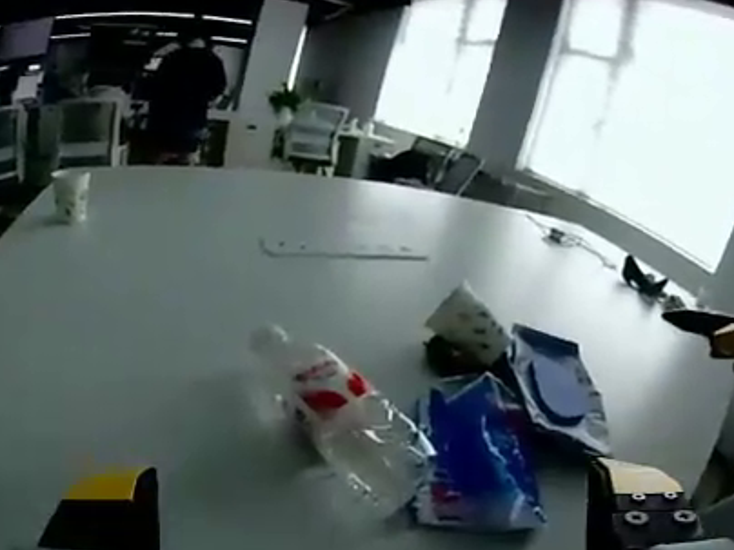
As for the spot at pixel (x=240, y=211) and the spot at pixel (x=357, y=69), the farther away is the spot at pixel (x=357, y=69).
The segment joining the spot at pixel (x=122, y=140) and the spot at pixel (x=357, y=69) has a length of three hundred forty-nine centimetres.
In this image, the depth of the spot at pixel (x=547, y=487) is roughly twenty-six centimetres.
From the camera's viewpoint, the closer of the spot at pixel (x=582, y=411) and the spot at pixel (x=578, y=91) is the spot at pixel (x=582, y=411).
